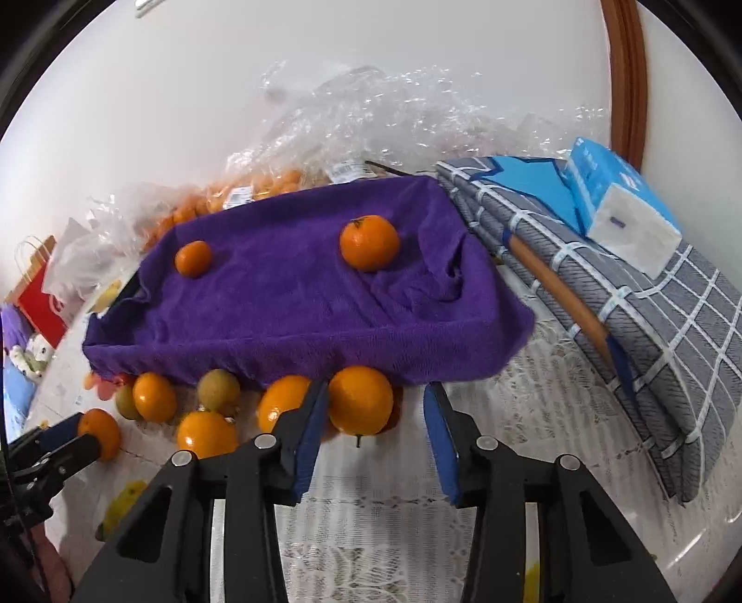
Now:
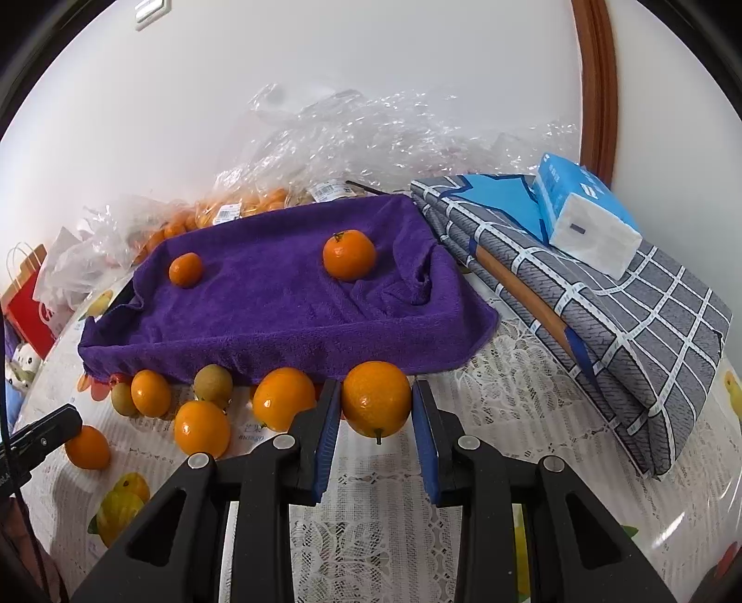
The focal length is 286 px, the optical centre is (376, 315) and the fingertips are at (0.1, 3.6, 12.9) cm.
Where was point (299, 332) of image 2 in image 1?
[312, 337]
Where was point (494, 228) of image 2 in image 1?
[532, 218]
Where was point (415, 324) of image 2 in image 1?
[445, 330]
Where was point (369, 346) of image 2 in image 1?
[392, 353]
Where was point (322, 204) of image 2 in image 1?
[339, 186]
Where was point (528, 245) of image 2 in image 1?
[569, 239]
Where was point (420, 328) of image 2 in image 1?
[451, 334]
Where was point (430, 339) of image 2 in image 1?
[461, 346]
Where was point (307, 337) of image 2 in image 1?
[320, 344]
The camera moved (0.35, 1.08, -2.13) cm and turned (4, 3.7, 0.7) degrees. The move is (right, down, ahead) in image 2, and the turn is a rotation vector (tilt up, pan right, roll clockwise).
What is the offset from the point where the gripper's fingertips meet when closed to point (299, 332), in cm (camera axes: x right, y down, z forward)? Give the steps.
Match in image 1: (312, 337)
Lens distortion: small
With the camera's turn undone = (312, 337) rotated by (-4, -3.7, -0.7) degrees = (292, 359)
Disparity in y = 359 − 332 = 27 px
Pixels from centre = 359 − 315 = 44 px
Depth = (focal length × move down − pixels from centre × move ahead) / disparity = (286 × 1.08 − 44 × (-2.13)) / 27 = (308.88 − (-93.72)) / 27 = 402.6 / 27 = 14.9 cm
Right of the camera = (x − centre x) × depth / focal length = (299 − 376) × 14.9 / 286 = -4.0 cm
Down from the camera = (y − centre y) × depth / focal length = (332 − 315) × 14.9 / 286 = 0.9 cm
Offset = (right, down, depth) − fingertips = (-4.0, 0.9, 14.9) − (0.1, 3.6, 12.9) = (-4.1, -2.7, 2.0) cm
Between the fingers? no
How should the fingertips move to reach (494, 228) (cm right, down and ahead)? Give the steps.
Match in image 1: (532, 218)
Lens distortion: too large to triangulate
Estimated depth ≈ 19.1 cm
Right of the camera ≈ 8.7 cm
Down from the camera ≈ -6.4 cm
Offset = (right, down, depth) − fingertips = (8.7, -6.4, 19.1) − (0.1, 3.6, 12.9) = (8.6, -10.0, 6.2) cm
Between the fingers? no
